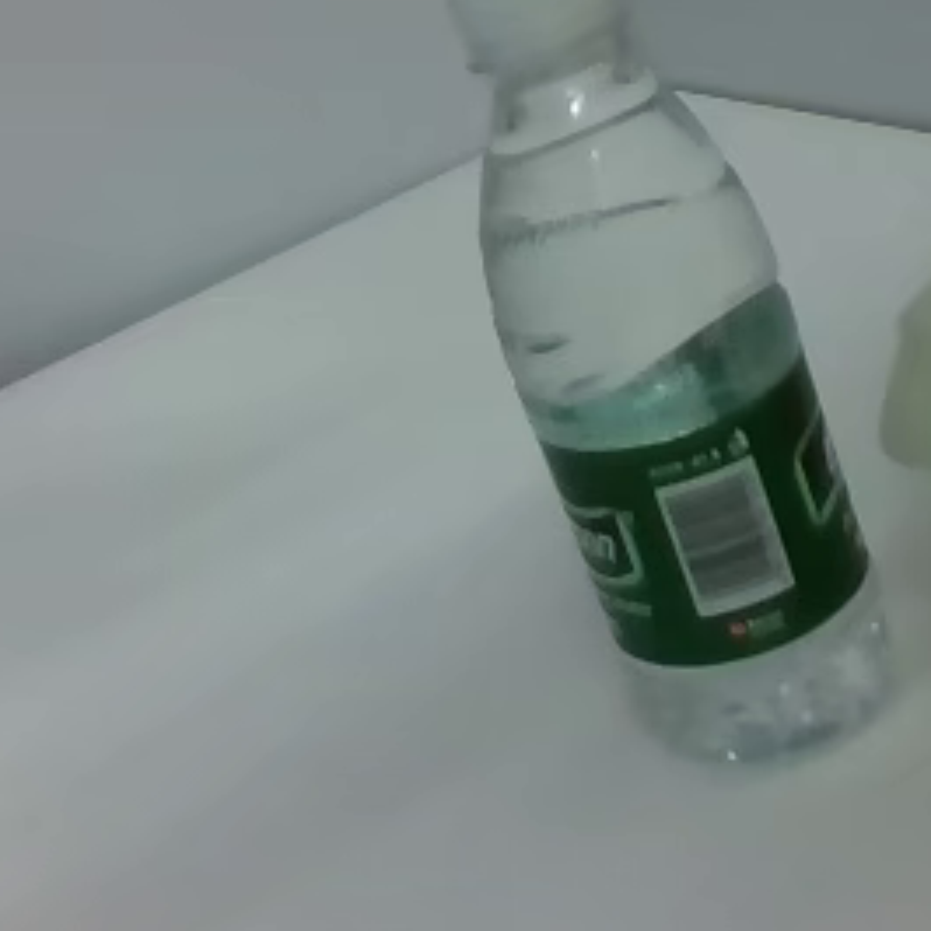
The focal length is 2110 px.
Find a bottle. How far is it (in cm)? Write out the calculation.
Location: (645, 327)
Endpoints: (521, 390), (786, 301)
Size in pixels = √((786 − 521)² + (390 − 301)²) = 280 px
Physical size ≈ 5.6 cm
Distance = focal length × physical size / size in pixels = 2110 × 5.6 / 280 = 42.2 cm
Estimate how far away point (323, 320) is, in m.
0.81
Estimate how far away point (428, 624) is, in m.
0.56
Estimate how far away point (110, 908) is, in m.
0.49
